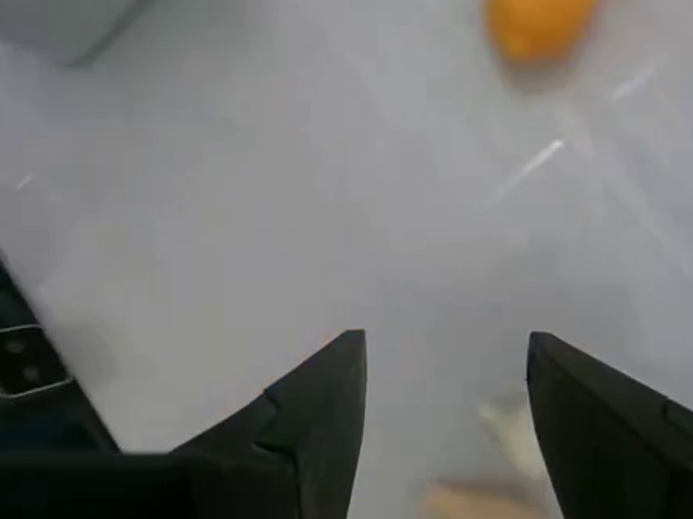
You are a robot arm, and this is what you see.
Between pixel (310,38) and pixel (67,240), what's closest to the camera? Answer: Pixel (310,38)
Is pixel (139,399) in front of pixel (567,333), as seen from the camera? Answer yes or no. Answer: No
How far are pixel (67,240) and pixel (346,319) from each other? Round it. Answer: 19 centimetres
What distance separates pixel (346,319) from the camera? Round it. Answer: 27 centimetres
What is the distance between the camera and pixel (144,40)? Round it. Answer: 32 centimetres
